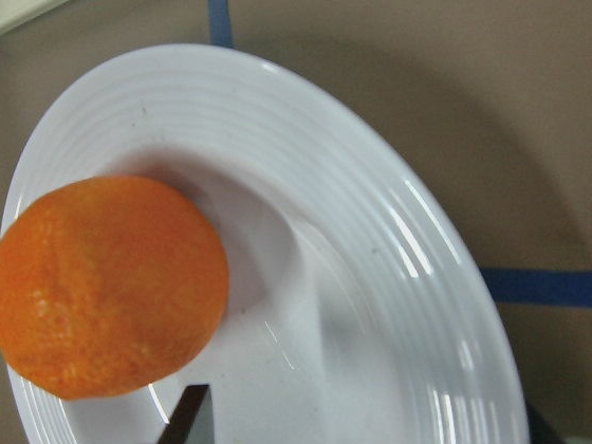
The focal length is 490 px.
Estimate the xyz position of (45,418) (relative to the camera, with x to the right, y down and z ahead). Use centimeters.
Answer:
(-11.2, 8.8, 22.4)

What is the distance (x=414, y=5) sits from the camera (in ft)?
0.445

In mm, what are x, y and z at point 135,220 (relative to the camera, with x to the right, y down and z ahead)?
(-48, 0, 147)

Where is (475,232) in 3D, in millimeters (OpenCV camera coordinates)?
(51, 3, 136)

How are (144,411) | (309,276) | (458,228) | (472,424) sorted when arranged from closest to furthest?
(472,424), (458,228), (309,276), (144,411)

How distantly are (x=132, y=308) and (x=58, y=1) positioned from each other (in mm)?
157

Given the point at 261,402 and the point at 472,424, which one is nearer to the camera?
the point at 472,424

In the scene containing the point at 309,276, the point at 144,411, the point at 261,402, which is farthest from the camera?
the point at 144,411

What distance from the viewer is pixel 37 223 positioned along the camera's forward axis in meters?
0.141

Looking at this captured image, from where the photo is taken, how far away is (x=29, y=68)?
0.241m

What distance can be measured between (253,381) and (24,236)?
9.3 centimetres

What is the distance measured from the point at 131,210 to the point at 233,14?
7.7 centimetres

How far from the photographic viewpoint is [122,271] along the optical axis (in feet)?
0.447

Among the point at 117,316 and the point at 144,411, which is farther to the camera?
the point at 144,411

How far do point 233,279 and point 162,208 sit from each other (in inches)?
1.58

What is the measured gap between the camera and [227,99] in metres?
0.138

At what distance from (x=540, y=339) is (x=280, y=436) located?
0.099 m

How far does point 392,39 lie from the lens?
0.461 feet

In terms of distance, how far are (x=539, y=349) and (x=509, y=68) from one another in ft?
0.250

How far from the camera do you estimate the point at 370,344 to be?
5.67 inches

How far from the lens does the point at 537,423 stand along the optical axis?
4.57 inches

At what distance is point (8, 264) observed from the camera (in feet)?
0.469

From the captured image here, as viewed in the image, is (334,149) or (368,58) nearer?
(334,149)
